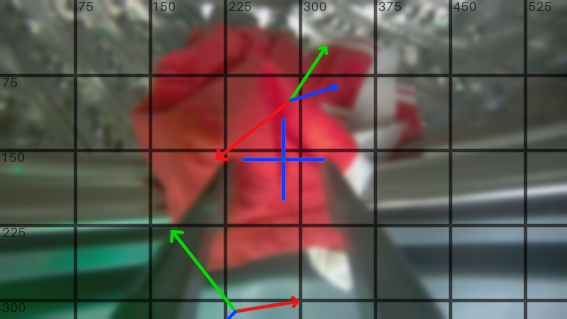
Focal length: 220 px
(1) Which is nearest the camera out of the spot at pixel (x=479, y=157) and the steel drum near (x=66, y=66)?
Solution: The spot at pixel (x=479, y=157).
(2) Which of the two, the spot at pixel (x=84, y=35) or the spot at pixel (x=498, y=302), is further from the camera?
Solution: The spot at pixel (x=84, y=35).
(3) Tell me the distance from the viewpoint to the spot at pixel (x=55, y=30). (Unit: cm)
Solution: 18.5 centimetres.
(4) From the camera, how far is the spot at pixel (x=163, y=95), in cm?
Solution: 13.8 centimetres.
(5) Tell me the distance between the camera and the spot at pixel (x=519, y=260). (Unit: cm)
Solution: 8.8 centimetres.
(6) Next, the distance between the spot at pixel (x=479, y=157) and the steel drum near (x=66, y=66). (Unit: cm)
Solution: 32.3 centimetres.
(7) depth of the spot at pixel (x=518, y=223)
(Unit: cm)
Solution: 9.2 centimetres.
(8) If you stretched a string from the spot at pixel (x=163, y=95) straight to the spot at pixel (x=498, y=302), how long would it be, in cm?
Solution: 20.4 centimetres.
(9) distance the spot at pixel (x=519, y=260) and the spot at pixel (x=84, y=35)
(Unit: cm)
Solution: 35.3 centimetres.
